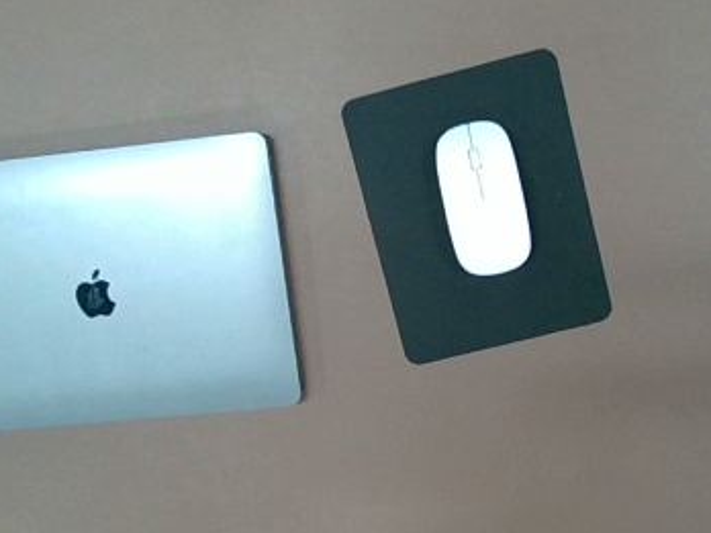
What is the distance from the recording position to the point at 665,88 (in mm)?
567

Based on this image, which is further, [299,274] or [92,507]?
[92,507]

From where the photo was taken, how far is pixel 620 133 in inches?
22.64

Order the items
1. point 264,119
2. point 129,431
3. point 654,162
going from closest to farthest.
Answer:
1. point 654,162
2. point 264,119
3. point 129,431

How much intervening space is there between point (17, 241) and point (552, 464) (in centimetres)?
45.2

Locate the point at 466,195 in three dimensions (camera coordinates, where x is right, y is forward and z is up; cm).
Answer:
(8.1, 57.1, 5.1)

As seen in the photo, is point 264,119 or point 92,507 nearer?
point 264,119

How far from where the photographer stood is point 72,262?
25.09 inches

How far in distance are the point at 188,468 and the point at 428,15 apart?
15.76 inches

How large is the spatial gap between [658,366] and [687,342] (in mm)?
29

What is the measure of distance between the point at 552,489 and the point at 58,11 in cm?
52.5

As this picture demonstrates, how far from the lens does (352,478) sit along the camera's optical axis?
633 mm

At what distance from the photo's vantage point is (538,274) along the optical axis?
0.594 m

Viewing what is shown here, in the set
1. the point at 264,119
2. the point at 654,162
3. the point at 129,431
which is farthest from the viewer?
the point at 129,431

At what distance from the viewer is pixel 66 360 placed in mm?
648

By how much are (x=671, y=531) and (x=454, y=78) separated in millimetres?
395

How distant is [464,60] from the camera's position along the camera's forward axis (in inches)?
23.07

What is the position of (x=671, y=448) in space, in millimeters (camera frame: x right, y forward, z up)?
(249, 595, -143)

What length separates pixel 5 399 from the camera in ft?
2.167

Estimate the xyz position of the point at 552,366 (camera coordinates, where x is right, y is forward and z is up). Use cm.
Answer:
(15.4, 60.1, -7.8)

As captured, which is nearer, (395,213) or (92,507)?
(395,213)

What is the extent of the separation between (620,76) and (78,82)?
0.404 meters

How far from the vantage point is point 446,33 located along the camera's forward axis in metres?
0.586
